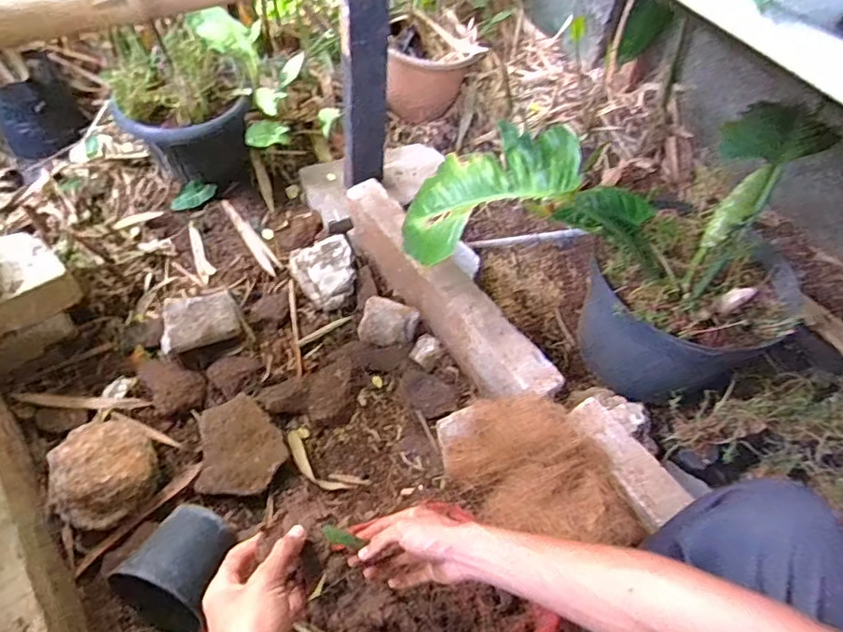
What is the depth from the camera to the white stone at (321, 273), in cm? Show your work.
Edge pixels: (314, 243), (340, 308)
Physical size parallel to the image plane ≈ 15.0 cm
Size in the image = √((340 - 314)² + (308 - 243)²) = 70 px
Focal length ≈ 540 px
Depth = focal length × physical size / size in the image = 540 × 15.0 / 70 = 115.7 cm
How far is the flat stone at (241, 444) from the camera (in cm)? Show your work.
Edge pixels: (241, 393), (241, 497)
Physical size parallel to the image plane ≈ 18.1 cm
Size in the image = 497 - 393 = 104 px
Depth = focal length × physical size / size in the image = 540 × 18.1 / 104 = 94.0 cm
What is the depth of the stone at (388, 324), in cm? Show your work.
Edge pixels: (362, 315), (416, 333)
Physical size parallel to the image plane ≈ 11.4 cm
Size in the image = √((416 - 362)² + (333 - 315)²) = 57 px
Depth = focal length × physical size / size in the image = 540 × 11.4 / 57 = 108.0 cm
